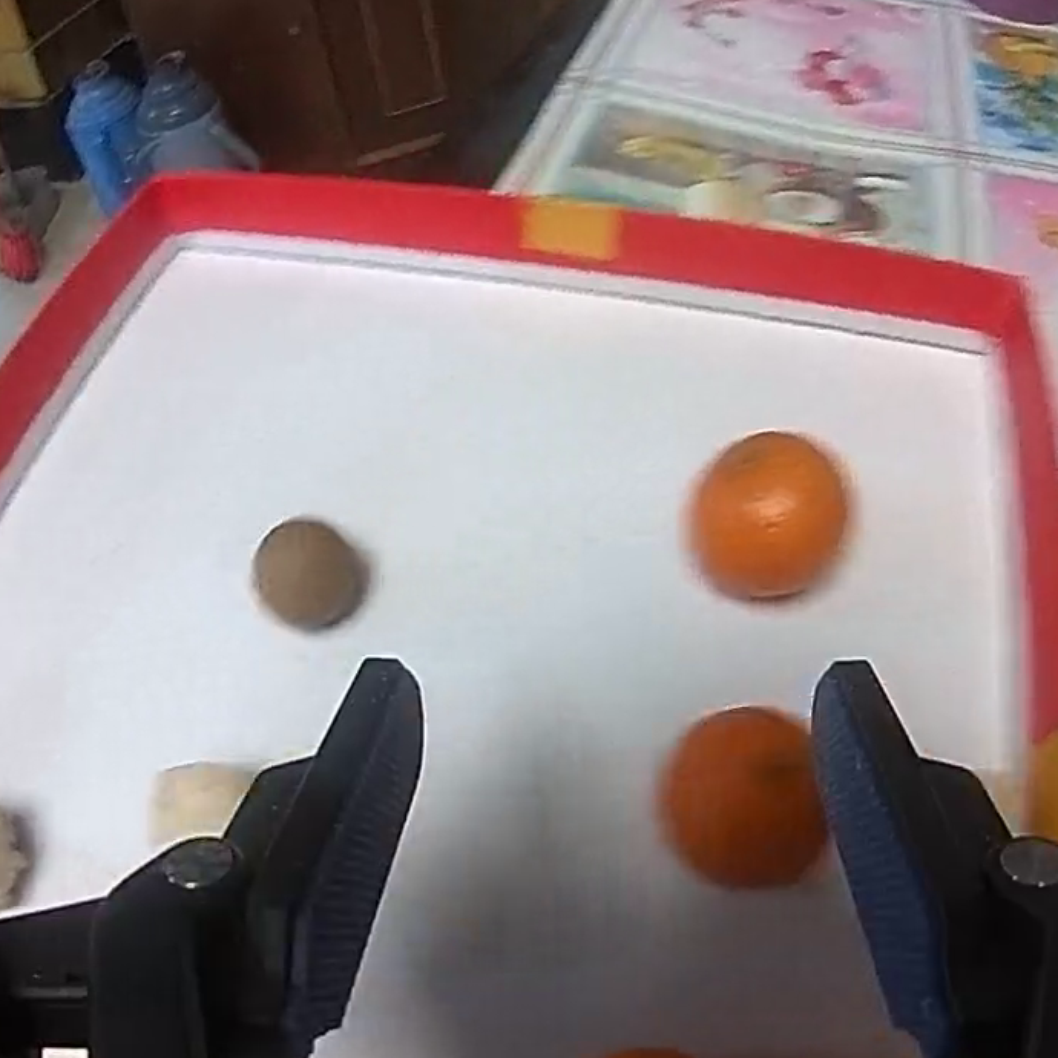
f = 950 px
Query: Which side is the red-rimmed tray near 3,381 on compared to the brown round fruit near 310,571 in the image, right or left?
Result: left
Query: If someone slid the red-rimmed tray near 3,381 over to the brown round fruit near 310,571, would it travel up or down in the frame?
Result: down
